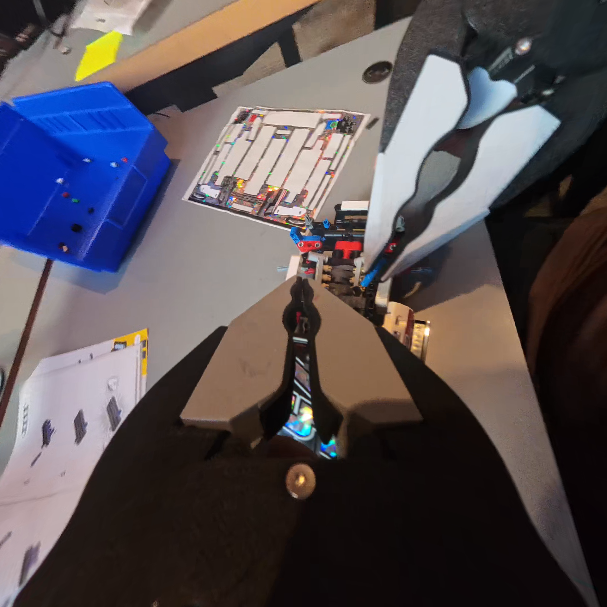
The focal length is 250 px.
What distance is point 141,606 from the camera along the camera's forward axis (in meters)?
0.04

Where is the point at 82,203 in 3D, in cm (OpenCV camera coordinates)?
(-37.0, -16.7, 42.5)

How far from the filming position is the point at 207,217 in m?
0.32

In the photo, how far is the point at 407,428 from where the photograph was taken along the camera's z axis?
0.06 metres

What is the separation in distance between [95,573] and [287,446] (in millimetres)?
124

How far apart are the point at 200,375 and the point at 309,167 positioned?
28.4cm

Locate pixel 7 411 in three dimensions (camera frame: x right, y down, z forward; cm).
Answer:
(-38.8, 14.2, 33.5)

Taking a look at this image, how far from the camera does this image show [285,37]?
3.762 ft

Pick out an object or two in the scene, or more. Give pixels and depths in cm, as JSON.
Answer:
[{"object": "holographic sticker sheet", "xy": [279, 164], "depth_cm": 31.0}, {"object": "slim blue lego pin", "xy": [372, 274], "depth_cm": 16.2}, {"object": "open white instruction booklet", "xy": [75, 420], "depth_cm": 29.1}, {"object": "blue plastic parts bin", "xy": [75, 177], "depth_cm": 45.8}, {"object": "grey counter", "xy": [203, 289], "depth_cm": 29.1}]

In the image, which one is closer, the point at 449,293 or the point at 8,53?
the point at 449,293

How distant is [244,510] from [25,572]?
0.34 m

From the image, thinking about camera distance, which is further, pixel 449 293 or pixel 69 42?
pixel 69 42

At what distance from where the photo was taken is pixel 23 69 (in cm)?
47.4

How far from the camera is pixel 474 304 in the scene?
0.654 feet

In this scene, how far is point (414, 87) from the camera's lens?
0.383 feet

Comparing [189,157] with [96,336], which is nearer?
[96,336]

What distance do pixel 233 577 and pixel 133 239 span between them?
1.353 ft

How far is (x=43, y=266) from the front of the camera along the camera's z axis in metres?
0.41
